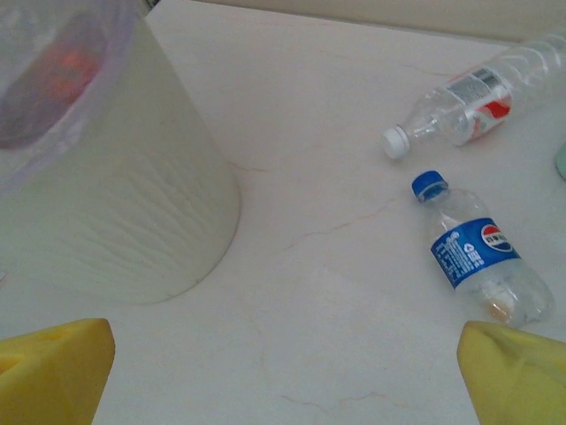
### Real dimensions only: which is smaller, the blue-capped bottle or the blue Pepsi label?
the blue Pepsi label

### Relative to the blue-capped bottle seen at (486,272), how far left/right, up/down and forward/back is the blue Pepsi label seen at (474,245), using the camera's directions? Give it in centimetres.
left: 0.4 cm; up: 2.0 cm; forward: 1.1 cm

